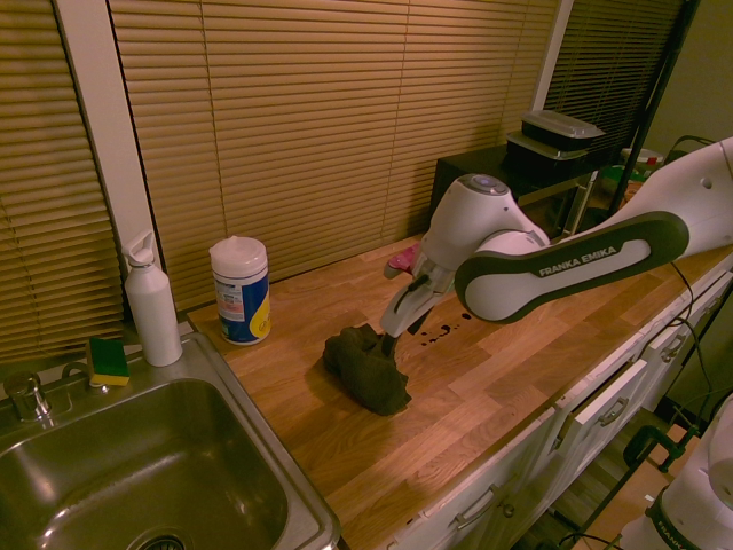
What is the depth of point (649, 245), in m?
0.481
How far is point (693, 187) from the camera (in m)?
0.473
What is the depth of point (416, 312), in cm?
71.7
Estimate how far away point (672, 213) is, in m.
0.473
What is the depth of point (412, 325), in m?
0.868
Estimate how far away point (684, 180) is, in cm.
48.0
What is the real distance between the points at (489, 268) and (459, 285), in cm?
5.3
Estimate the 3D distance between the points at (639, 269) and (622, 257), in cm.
2.3
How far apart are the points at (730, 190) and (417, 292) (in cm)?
38.8
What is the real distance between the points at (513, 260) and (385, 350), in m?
0.331
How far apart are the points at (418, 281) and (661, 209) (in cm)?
32.1
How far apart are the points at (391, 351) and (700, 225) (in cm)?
48.0
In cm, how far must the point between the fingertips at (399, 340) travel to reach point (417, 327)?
4.5
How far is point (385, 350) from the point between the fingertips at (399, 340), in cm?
5.1
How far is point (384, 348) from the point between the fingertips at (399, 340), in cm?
5.1
